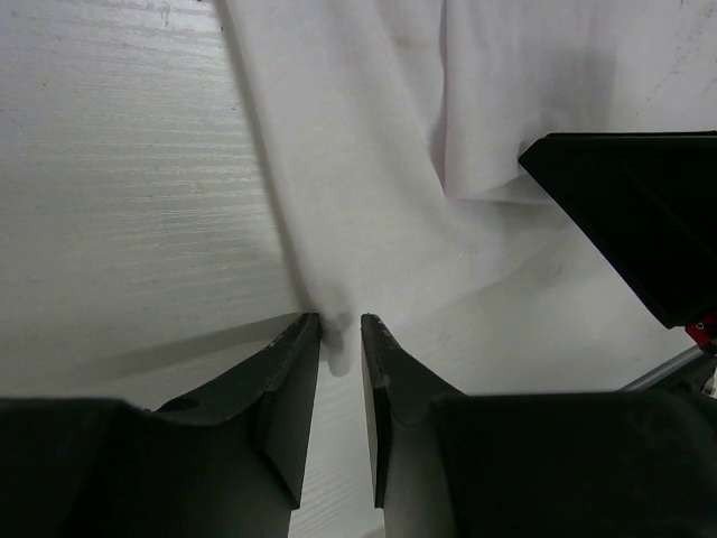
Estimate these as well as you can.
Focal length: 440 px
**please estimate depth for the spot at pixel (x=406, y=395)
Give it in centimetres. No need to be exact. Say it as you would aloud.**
eight centimetres

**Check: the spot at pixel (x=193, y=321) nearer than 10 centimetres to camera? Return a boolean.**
false

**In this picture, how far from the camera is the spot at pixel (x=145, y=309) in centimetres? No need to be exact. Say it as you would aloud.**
twelve centimetres

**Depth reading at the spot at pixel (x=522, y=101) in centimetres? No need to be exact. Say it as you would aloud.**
eighteen centimetres

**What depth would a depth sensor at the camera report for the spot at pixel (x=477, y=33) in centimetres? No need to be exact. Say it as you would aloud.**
sixteen centimetres

